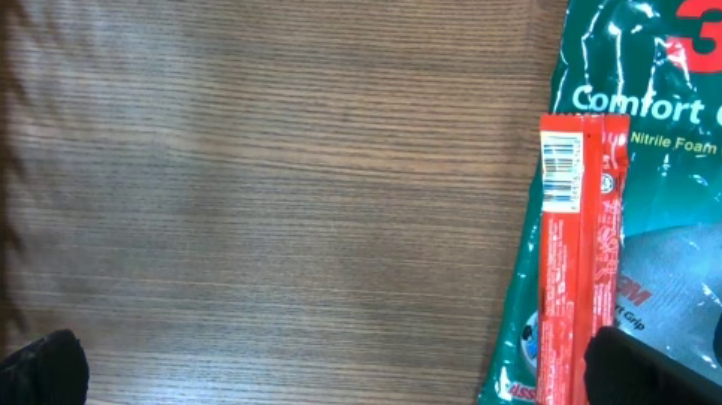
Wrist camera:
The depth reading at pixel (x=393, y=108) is 21.5 cm.
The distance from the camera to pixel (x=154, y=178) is 22.3 cm.
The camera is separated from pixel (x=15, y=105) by 22.2 cm.
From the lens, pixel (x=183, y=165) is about 22.2 cm away.
